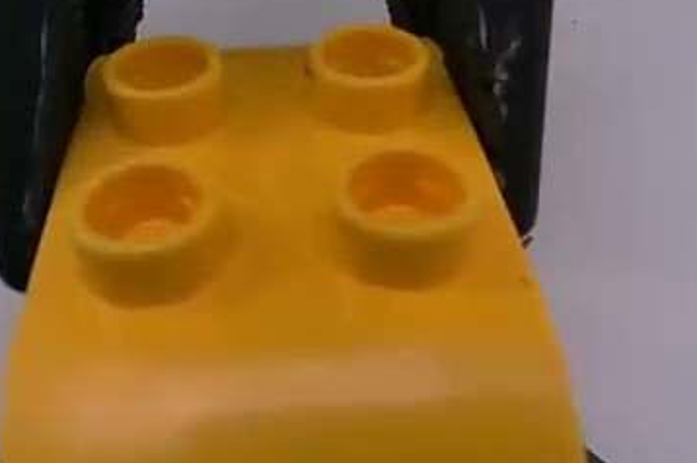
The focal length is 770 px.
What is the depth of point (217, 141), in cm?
6.6
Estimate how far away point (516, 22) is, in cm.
6.2
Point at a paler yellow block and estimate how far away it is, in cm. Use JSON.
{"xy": [293, 436], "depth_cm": 4.5}
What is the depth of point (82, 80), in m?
0.070
